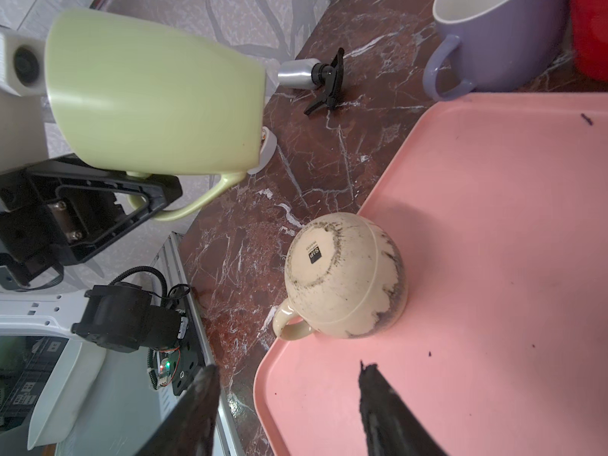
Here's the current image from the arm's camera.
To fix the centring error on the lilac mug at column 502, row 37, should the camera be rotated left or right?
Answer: Right
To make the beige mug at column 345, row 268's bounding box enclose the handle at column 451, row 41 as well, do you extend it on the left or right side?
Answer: Right
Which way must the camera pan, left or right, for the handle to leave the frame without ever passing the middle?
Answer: Left
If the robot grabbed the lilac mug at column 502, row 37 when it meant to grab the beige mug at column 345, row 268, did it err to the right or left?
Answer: Right
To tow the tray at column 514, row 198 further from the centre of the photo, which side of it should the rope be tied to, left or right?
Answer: Right
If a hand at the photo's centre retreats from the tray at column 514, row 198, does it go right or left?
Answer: Left
